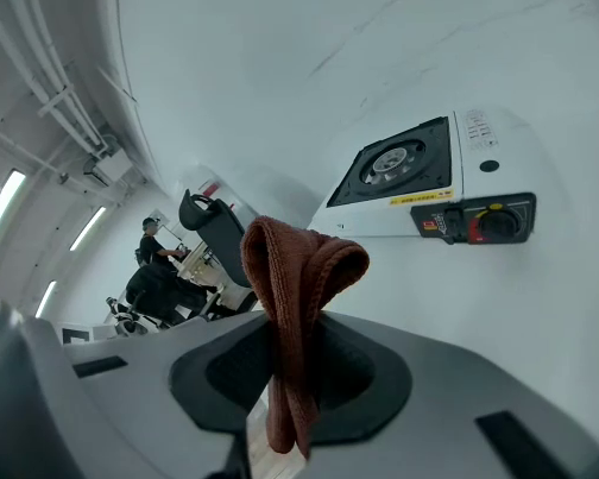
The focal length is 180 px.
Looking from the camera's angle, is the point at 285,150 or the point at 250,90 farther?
the point at 285,150

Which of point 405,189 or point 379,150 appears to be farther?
point 379,150

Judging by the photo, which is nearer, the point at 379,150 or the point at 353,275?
the point at 353,275

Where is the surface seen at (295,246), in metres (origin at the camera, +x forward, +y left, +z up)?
(0.097, 0.002, -0.004)

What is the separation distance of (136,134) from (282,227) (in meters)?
2.773

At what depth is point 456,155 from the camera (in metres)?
0.182

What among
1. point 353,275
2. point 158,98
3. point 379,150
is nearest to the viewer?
point 353,275

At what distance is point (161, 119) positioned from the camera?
0.929m

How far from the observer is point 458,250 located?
19.5cm

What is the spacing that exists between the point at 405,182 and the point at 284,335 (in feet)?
0.825

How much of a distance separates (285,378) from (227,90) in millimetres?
781

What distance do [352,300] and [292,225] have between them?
950 mm

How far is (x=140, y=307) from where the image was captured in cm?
138.3

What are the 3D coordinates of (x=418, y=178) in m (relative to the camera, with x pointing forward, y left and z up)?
(0.216, -0.168, 0.082)

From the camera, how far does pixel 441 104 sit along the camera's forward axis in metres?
0.251

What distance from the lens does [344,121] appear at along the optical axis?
0.417m

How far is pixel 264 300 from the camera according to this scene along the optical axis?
0.310 ft

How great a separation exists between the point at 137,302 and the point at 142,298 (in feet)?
0.207

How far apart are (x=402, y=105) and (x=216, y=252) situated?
106.5 cm

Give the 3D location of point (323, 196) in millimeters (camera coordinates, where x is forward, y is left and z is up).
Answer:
(754, -106, 184)

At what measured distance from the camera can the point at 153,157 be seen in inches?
74.87

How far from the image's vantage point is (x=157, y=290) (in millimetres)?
1492

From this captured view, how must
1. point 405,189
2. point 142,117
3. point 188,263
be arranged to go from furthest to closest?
point 188,263 → point 142,117 → point 405,189
